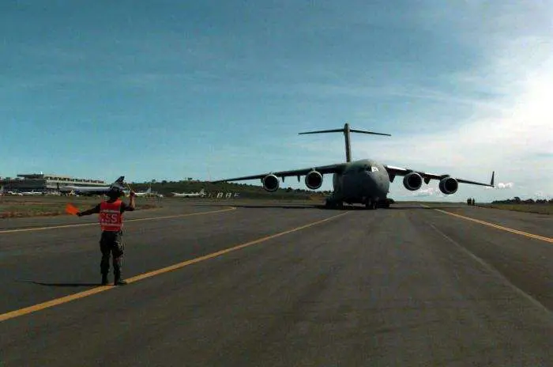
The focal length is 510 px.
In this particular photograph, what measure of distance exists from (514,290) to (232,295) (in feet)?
15.5

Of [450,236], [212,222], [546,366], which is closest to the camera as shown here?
[546,366]

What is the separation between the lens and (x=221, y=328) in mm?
5848

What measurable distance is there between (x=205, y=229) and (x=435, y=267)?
12.3 metres

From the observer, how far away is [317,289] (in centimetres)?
844

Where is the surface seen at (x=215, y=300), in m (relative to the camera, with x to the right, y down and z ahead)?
(-0.89, 1.70, 7.38)

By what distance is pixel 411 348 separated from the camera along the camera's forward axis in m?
5.23

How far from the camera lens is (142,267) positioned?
10.6m

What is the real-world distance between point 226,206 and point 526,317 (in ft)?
157

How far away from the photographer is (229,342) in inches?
209

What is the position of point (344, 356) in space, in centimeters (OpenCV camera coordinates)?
(65, 167, 493)

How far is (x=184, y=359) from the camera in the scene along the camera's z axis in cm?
475

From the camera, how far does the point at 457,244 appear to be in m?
16.7

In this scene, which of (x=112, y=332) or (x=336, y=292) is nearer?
(x=112, y=332)

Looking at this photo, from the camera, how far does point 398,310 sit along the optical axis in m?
6.94

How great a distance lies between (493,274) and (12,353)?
874 cm

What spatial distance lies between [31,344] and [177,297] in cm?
263

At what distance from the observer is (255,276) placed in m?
9.68

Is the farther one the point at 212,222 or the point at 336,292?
the point at 212,222

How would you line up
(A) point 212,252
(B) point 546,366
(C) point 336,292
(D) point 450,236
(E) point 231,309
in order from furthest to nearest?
(D) point 450,236, (A) point 212,252, (C) point 336,292, (E) point 231,309, (B) point 546,366

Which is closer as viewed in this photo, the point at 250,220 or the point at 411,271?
the point at 411,271

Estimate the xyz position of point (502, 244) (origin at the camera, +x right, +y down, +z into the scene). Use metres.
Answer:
(7.35, 2.00, 16.62)

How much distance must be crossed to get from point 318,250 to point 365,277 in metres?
4.54
